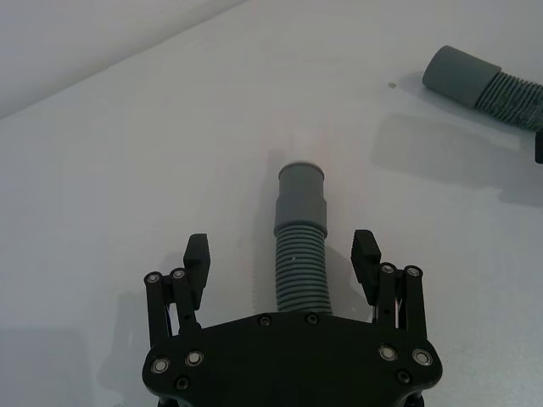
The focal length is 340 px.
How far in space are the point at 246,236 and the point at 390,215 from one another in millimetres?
80

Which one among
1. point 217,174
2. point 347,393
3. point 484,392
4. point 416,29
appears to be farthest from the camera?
point 416,29

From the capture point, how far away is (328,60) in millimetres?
254

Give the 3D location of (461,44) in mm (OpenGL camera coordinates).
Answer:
(163, 137, -282)

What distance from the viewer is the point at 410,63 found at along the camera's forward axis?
0.26 metres

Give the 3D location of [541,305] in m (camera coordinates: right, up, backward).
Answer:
(0.129, -0.048, -0.157)

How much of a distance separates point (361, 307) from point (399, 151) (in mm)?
103

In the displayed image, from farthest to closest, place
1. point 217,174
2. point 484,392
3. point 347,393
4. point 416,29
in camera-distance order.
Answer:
point 416,29, point 217,174, point 484,392, point 347,393

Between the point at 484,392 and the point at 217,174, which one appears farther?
the point at 217,174

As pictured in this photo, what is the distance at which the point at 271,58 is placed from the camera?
10.19 inches

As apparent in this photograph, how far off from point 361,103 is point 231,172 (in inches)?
4.02

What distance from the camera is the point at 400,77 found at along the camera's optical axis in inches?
9.70

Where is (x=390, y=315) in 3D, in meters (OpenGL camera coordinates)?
(0.045, -0.041, -0.124)

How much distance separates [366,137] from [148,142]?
148 millimetres

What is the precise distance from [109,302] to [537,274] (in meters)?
0.22

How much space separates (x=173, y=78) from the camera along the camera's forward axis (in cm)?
26.8

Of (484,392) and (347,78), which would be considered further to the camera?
(347,78)

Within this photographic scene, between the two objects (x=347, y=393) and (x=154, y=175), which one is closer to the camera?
(x=347, y=393)

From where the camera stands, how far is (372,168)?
19.9 cm

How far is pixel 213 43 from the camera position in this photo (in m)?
0.29

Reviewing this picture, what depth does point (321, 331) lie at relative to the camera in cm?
10.7

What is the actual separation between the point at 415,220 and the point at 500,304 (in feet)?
0.18

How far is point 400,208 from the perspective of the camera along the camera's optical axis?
0.608 feet
